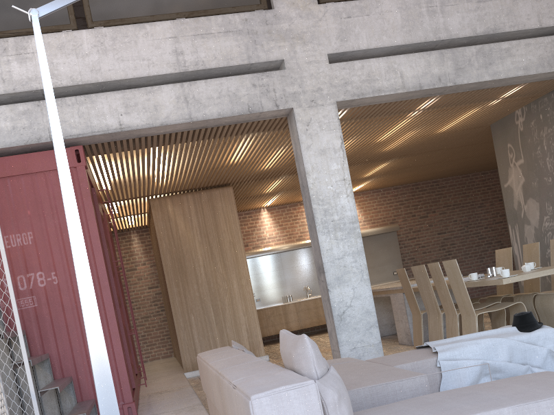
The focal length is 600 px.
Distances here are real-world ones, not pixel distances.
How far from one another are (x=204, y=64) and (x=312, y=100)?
1.28 meters

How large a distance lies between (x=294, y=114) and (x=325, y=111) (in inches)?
14.7

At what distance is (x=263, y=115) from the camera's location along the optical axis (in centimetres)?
731

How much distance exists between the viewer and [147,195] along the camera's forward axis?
1066 centimetres

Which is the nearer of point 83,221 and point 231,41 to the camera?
point 83,221

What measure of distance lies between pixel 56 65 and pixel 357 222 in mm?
3733

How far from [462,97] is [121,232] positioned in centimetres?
872

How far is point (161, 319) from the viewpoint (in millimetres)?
14124

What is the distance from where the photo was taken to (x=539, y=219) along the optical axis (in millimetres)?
9645

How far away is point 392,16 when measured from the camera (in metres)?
7.70

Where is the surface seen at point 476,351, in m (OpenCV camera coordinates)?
(1.66, 1.19, 4.92)

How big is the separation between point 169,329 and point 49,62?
8.38 m

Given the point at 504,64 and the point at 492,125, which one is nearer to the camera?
the point at 504,64

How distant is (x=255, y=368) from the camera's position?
351cm

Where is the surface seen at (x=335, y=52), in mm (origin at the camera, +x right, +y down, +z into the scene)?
(676, -1773, 7470)

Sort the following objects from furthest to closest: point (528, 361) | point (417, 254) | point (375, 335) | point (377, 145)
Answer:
point (417, 254) > point (377, 145) > point (375, 335) > point (528, 361)

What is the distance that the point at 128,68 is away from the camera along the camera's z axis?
6.92 metres

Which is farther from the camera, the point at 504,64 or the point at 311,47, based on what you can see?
the point at 504,64

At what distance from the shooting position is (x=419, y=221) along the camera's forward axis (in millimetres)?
15960

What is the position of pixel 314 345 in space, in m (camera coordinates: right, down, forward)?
(0.20, 0.71, 3.06)

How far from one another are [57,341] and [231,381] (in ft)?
12.4

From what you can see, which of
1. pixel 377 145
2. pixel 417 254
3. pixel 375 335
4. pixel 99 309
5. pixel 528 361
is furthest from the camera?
pixel 417 254

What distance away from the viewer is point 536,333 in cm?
509
